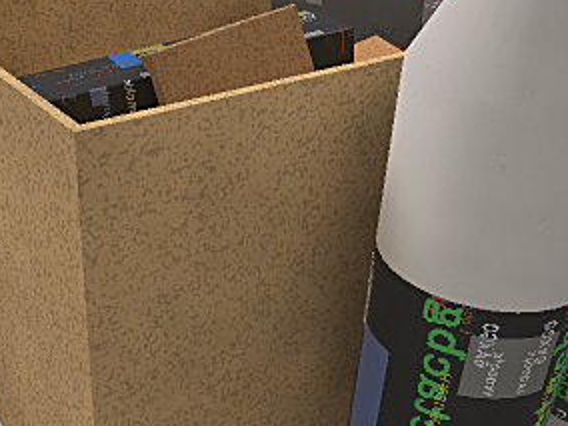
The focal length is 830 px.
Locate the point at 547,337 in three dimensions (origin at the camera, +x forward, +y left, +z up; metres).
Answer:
(0.322, -0.100, -0.048)

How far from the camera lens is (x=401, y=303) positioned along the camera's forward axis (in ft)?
1.08

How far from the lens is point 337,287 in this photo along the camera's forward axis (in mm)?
396

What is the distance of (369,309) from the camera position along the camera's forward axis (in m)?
0.36

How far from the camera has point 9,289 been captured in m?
0.37

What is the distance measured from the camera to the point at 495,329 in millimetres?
315

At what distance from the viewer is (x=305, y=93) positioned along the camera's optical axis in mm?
328

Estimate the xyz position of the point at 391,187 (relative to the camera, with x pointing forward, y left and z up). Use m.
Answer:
(0.326, -0.041, 0.010)

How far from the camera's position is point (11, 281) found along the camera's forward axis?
0.36 metres

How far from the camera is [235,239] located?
0.34 metres

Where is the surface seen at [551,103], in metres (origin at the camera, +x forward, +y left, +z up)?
(0.274, -0.085, 0.035)

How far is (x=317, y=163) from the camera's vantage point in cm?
35.0
